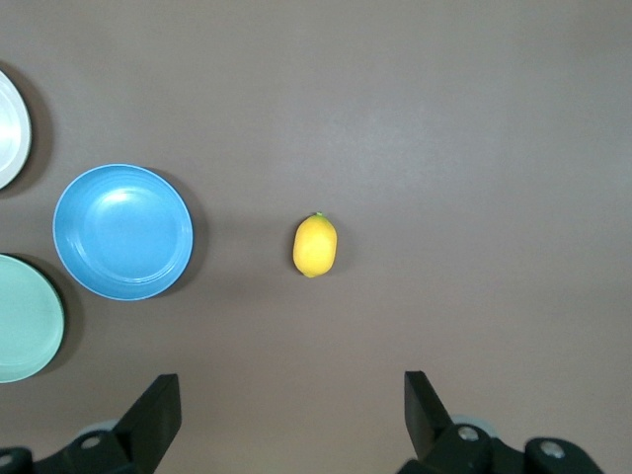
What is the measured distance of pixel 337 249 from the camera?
1.909 feet

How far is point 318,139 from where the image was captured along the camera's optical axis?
1.832ft

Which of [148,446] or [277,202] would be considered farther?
[277,202]

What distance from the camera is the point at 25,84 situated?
0.538 meters

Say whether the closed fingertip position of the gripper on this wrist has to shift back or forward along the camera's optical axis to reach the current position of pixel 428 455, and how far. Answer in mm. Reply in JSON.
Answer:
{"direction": "back", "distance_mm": 70}

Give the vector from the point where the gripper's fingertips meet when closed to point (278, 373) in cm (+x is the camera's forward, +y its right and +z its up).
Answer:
(44.5, -5.2, -15.6)

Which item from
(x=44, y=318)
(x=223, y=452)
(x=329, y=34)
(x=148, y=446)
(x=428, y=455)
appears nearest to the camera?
(x=428, y=455)

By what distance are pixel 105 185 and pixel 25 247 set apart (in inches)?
6.40

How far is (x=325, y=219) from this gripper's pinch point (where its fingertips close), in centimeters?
38.4

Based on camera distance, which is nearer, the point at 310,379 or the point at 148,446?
the point at 148,446

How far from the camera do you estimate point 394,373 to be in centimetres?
61.2

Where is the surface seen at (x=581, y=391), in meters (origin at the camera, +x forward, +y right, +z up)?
(0.624, 0.433, -0.252)

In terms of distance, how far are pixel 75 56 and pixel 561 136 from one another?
714mm

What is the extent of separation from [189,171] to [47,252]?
250mm

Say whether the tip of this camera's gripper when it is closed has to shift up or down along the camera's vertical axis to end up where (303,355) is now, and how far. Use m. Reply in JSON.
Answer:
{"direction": "down", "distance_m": 0.126}

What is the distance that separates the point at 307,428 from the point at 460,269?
1.169 ft

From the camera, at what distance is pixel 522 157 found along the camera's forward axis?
56.8cm

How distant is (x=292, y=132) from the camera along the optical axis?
556 millimetres

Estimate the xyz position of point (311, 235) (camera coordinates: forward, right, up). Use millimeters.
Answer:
(518, -9, 4)

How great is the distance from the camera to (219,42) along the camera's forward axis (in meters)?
0.537

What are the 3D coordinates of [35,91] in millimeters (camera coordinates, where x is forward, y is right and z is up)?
(540, -404, 210)

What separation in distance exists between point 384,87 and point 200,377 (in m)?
0.526

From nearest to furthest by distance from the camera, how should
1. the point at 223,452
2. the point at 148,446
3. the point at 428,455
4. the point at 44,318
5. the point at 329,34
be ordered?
the point at 428,455
the point at 148,446
the point at 329,34
the point at 44,318
the point at 223,452

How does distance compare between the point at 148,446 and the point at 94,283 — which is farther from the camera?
the point at 94,283

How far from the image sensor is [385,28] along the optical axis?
53.8 centimetres

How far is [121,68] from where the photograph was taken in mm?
539

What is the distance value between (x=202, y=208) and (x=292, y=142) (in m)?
0.166
